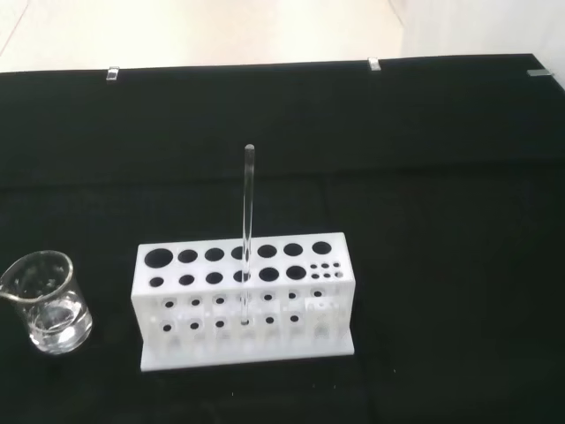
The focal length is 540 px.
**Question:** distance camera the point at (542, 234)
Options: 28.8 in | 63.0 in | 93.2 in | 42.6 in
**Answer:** 28.8 in

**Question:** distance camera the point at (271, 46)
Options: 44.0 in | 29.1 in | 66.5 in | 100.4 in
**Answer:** 100.4 in

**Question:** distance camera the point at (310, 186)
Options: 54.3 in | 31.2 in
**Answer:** 31.2 in

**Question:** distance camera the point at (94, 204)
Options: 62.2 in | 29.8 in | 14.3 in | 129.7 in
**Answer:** 29.8 in

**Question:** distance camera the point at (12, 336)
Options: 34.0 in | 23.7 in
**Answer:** 23.7 in

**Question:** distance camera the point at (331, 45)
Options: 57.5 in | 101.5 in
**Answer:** 101.5 in

